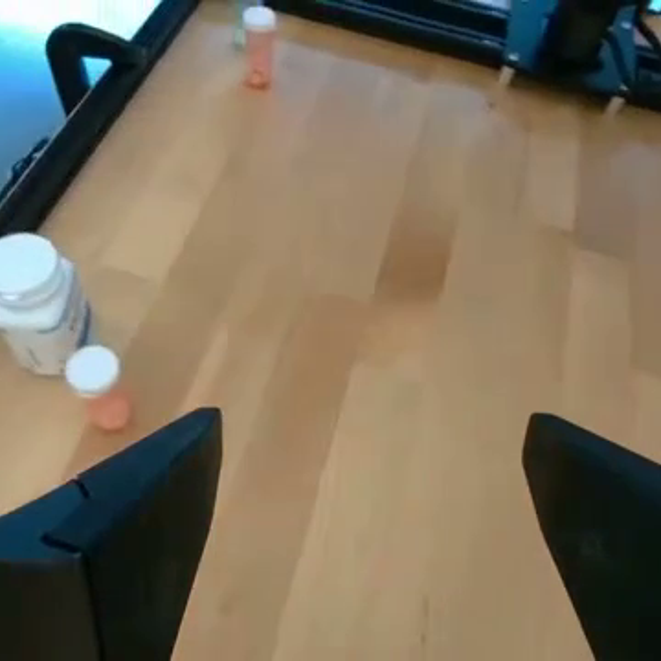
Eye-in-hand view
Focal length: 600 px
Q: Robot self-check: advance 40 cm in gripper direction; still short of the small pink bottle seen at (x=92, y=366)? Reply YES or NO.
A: NO
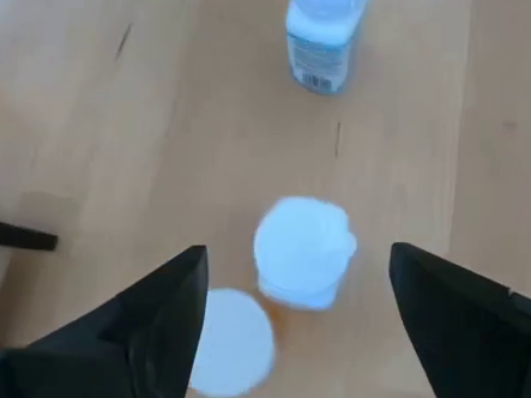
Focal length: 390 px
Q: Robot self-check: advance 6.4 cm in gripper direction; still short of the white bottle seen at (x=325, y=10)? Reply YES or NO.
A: YES
